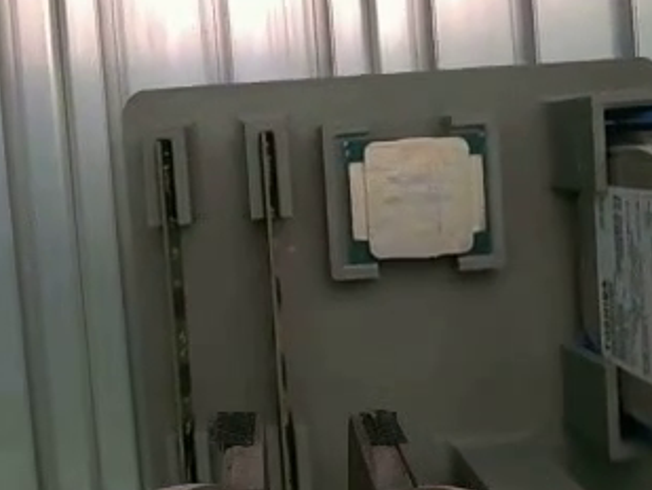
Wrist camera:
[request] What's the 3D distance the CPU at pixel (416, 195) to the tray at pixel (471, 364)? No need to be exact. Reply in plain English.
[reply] Estimated: 7 cm.
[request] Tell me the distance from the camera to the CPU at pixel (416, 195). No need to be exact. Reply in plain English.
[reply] The depth is 31 cm.
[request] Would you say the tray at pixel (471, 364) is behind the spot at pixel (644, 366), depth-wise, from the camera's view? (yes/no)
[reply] Yes.
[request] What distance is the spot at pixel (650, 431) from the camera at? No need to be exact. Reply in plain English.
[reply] Roughly 29 cm.
